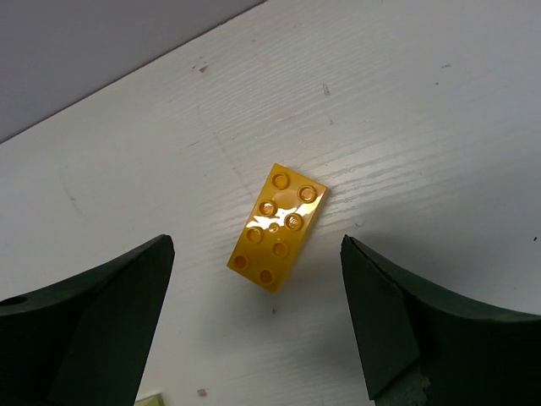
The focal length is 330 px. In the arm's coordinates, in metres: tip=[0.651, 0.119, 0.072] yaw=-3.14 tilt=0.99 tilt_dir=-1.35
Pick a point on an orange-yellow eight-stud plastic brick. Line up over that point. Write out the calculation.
Orange-yellow eight-stud plastic brick: pixel (288, 206)
Spot straight below the gripper: (275, 242)
Error right in the picture ≈ 0.007 m
Error up in the picture ≈ 0.019 m
Picture right, in the arm's axes = (cos(yaw), sin(yaw)) = (cos(-3.14), sin(-3.14)) = (-1.000, -0.002)
Picture up, in the arm's axes = (-sin(yaw), cos(yaw)) = (0.002, -1.000)
Move = error right × picture right + error up × picture up = 0.007 × (-1.000, -0.002) + 0.019 × (0.002, -1.000) = (-0.007, -0.019) m
Goal = tip + move = (0.651, 0.119) + (-0.007, -0.019) = (0.644, 0.100) m
Distance to move = √((-0.007)² + (-0.019)²) = 0.02025 m
Already lined up (within 0.02 m)? 0.02025 ≥ 0.02, so no
